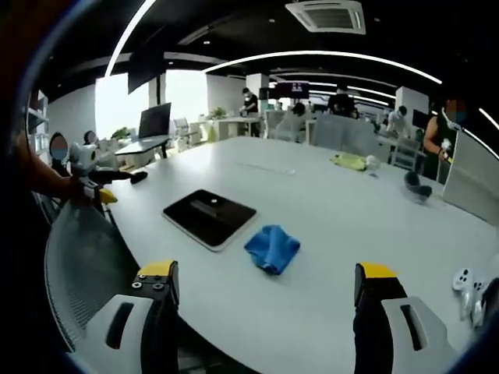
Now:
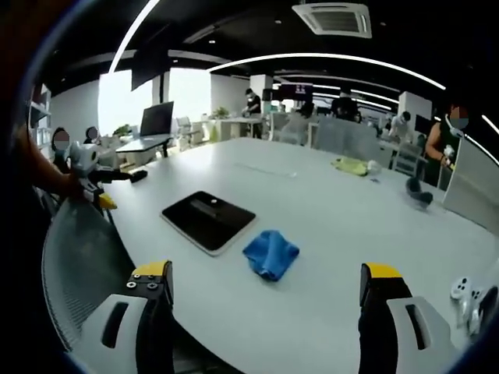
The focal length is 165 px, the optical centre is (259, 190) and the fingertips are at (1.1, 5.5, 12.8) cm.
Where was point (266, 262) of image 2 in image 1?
[268, 257]
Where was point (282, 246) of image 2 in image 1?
[283, 240]
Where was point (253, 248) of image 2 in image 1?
[255, 243]
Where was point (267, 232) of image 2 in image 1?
[268, 227]
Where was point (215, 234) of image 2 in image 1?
[216, 230]
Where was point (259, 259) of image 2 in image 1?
[261, 253]
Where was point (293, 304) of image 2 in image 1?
[296, 297]
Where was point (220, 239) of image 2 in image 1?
[221, 235]
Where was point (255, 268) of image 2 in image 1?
[257, 262]
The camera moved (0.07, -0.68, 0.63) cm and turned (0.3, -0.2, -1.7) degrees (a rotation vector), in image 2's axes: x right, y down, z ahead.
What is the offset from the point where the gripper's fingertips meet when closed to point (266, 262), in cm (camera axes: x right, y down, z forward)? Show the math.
Same point in image 1: (268, 257)
Lens distortion: small
With the camera's turn undone = (268, 257) rotated by (-0.3, 0.2, 1.7) degrees = (267, 258)
Disparity in y = 258 - 262 = -4 px, too small to triangulate
Depth by eye ≈ 25.5 cm
Right of the camera ≈ 1.1 cm
Down from the camera ≈ 12.1 cm
From the fingertips = (right, down, depth) - fingertips = (1.1, 12.1, 25.5) - (1.1, 5.5, 12.8) = (0.0, 6.6, 12.7) cm
Would the fingertips close on that exact spot? no
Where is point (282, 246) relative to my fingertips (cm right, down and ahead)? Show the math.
Same point in image 1: (283, 240)
Lens distortion: small
With the camera's turn undone = (283, 240) rotated by (-0.3, 0.2, 1.7) degrees = (282, 242)
Disparity in y = 242 - 246 = -4 px, too small to triangulate
Depth by eye ≈ 29.4 cm
Right of the camera ≈ 4.2 cm
Down from the camera ≈ 10.4 cm
From the fingertips = (right, down, depth) - fingertips = (4.2, 10.4, 29.4) - (1.1, 5.5, 12.8) = (3.1, 4.9, 16.6) cm
Would the fingertips close on that exact spot? no
